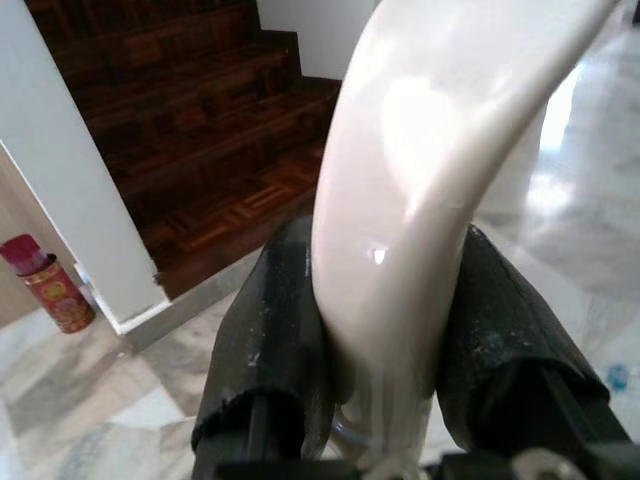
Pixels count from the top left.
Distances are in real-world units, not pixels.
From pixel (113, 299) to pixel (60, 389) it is 28.5 centimetres.
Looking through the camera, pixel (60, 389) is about 103.9 centimetres away.
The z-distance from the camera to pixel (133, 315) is 105.7 centimetres.
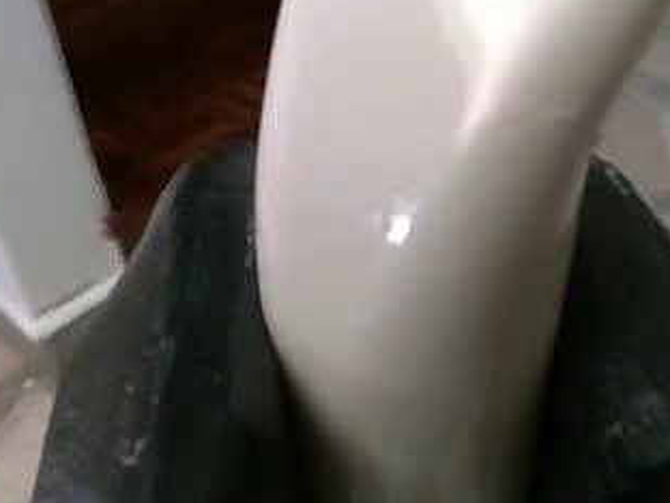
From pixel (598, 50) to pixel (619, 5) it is 0.5 centimetres.
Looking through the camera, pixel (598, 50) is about 8.9 centimetres away.
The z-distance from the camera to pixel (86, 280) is 113.1 centimetres.
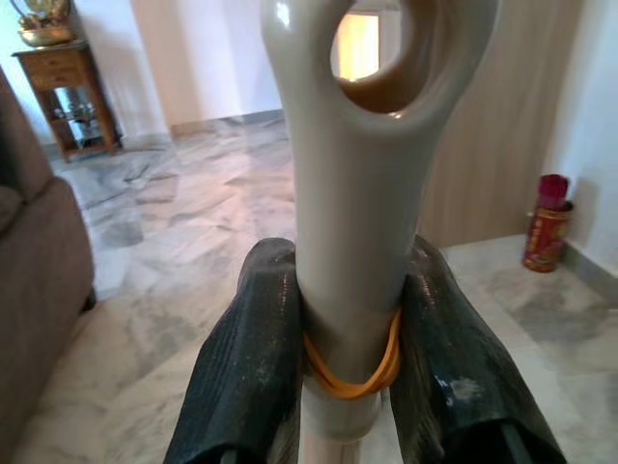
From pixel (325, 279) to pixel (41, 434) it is 123.4 centimetres.
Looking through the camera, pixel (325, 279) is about 6.7 centimetres away.
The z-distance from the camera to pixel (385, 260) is 6.6 centimetres.
